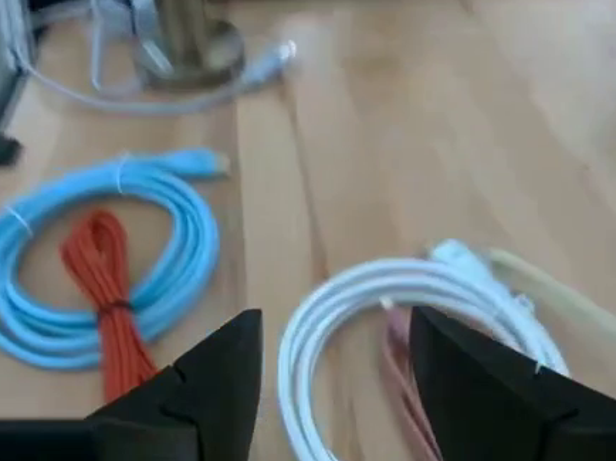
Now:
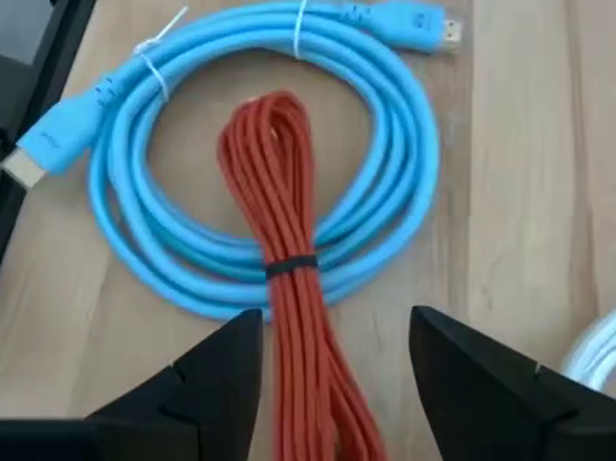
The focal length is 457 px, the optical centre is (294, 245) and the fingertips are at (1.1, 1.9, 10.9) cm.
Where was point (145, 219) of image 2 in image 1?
[12, 310]
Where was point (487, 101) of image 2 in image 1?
[250, 199]
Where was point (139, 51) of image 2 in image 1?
[8, 206]
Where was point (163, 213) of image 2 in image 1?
[25, 302]
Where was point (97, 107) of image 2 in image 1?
out of view
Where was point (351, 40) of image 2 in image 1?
[156, 177]
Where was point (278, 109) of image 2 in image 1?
[99, 221]
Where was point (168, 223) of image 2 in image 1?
[27, 308]
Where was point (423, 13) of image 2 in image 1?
[201, 155]
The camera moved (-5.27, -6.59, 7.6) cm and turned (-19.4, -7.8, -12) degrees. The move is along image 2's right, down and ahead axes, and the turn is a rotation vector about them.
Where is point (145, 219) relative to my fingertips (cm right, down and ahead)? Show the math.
Same point in image 1: (12, 310)
Lens distortion: small
Without the rotation = (12, 310) rotated by (19.4, 7.8, 12) degrees = (94, 103)
Parallax in y = 103 − 219 = -116 px
Pixels from centre = 103 − 245 = -142 px
Depth = (focal length × move down − pixels from centre × move ahead) ÷ parallax = (457 × (-6.59) − (-142) × 7.6) ÷ (-116) = (-3011.63 − (-1079.2)) ÷ (-116) = -1932.43 ÷ (-116) = 16.7 cm
Right of the camera = (x − centre x) × depth ÷ focal length = (145 − 294) × 16.7 ÷ 457 = -5.4 cm
Down from the camera = (y − centre y) × depth ÷ focal length = (219 − 245) × 16.7 ÷ 457 = -1.0 cm
From the fingertips = (right, down, depth) − fingertips = (-5.4, -1.0, 16.7) − (1.1, 1.9, 10.9) = (-6.5, -2.9, 5.8) cm
Between the fingers? no
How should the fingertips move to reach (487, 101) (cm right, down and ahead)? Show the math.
Same point in image 1: (250, 199)
Lens distortion: small
Without the rotation = (250, 199) rotated by (19.4, 7.8, 12) degrees = (340, 29)
Parallax in x = 340 − 487 = -147 px
Pixels from centre = 340 − 294 = 46 px
Depth = (focal length × move right − pixels from centre × move ahead) ÷ parallax = (457 × (-5.27) − 46 × 7.6) ÷ (-147) = (-2408.39 − 349.6) ÷ (-147) = -2757.99 ÷ (-147) = 18.8 cm
Right of the camera = (x − centre x) × depth ÷ focal length = (487 − 294) × 18.8 ÷ 457 = 7.9 cm
Down from the camera = (y − centre y) × depth ÷ focal length = (101 − 245) × 18.8 ÷ 457 = -5.9 cm
From the fingertips = (right, down, depth) − fingertips = (7.9, -5.9, 18.8) − (1.1, 1.9, 10.9) = (6.8, -7.8, 7.9) cm
Between the fingers? no
